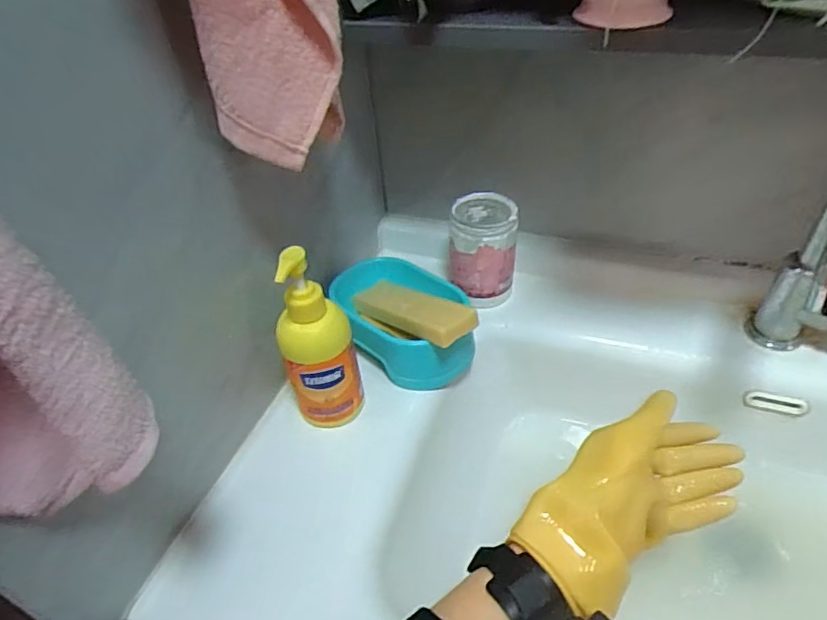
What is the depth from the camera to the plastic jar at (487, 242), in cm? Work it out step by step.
Opposite edges: (484, 192), (481, 307)
Actual span parallel to the image plane ~ 13.0 cm
Apparent span = sqrt((484 - 481)**2 + (307 - 192)**2) = 115 px
Focal length ~ 540 px
Distance = focal length * actual span / apparent span = 540 * 13.0 / 115 = 61.0 cm
